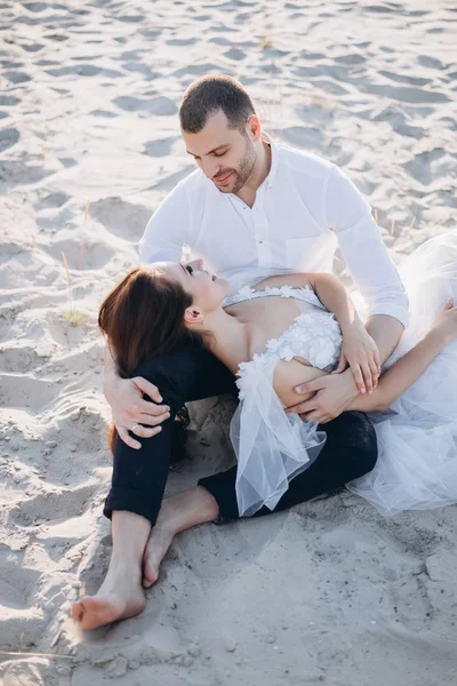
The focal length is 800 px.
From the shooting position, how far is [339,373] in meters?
3.25

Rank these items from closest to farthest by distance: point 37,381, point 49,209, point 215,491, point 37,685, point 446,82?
point 37,685 → point 215,491 → point 37,381 → point 49,209 → point 446,82

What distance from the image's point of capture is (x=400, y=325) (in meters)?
3.44

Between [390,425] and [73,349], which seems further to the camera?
[73,349]

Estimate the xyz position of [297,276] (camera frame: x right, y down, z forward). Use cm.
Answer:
(31, -30, 359)

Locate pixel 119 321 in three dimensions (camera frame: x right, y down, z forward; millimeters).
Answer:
(-420, -81, 3070)

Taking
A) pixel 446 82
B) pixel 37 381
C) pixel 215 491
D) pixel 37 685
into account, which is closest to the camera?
pixel 37 685

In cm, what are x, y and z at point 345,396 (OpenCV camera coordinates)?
(47, 21, 319)

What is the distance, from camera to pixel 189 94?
3.34m

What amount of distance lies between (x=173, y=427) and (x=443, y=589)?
114cm

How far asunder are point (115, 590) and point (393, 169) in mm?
3774

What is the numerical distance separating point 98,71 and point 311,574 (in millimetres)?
5031

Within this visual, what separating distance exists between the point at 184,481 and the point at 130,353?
63 cm

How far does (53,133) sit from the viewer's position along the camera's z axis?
5.72 meters

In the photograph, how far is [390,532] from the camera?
9.86 feet

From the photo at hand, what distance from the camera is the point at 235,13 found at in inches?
296

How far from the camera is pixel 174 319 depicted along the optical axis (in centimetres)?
312

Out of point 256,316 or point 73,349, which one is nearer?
point 256,316

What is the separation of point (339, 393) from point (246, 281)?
777 millimetres

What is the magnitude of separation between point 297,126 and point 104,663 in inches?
169

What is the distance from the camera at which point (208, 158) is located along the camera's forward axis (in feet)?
10.9

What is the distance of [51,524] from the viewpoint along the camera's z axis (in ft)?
10.2

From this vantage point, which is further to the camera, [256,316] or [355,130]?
[355,130]
